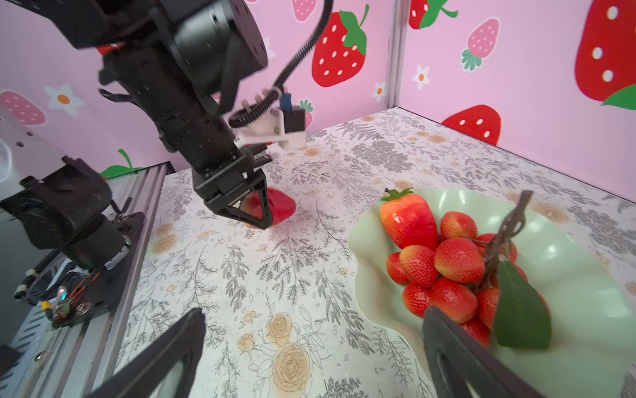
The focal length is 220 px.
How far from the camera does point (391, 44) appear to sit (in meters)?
0.683

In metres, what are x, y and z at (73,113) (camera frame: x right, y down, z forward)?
(-0.535, -0.163, 0.492)

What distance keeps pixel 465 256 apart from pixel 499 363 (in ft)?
0.484

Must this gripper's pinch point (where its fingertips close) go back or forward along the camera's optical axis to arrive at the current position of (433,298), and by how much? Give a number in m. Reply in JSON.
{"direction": "forward", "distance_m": 0.116}

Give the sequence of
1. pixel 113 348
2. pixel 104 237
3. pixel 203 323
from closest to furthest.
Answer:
pixel 203 323 → pixel 113 348 → pixel 104 237

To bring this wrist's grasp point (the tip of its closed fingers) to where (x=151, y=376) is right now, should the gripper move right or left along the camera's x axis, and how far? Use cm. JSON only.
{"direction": "left", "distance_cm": 4.7}

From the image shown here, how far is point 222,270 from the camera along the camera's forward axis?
323mm

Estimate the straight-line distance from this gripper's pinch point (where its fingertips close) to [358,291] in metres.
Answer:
0.131

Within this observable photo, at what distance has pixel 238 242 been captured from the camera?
14.23 inches

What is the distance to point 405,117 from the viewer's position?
658mm

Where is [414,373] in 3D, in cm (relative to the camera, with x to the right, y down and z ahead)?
(9.4, 15.9, 20.8)

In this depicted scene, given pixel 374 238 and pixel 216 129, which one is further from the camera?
pixel 374 238

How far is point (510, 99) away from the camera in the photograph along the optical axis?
46.4 cm

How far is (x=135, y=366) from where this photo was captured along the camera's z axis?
6.4cm

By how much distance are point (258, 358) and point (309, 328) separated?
5.9 cm

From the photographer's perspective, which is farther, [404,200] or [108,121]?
[108,121]

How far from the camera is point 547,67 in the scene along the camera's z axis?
39.9 centimetres

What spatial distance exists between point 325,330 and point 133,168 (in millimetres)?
631

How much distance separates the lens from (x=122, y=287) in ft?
1.029

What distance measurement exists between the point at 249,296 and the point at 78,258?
250mm

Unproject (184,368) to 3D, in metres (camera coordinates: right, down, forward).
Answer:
(-0.048, 0.060, 0.082)

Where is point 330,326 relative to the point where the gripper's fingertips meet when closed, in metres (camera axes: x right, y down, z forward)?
(0.019, 0.090, 0.154)

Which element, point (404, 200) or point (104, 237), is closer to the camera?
point (404, 200)

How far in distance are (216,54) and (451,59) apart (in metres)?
0.613

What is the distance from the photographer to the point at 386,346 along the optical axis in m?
0.228

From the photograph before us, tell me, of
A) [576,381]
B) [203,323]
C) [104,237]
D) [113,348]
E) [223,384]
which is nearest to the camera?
[203,323]

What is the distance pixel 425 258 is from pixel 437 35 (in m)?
0.596
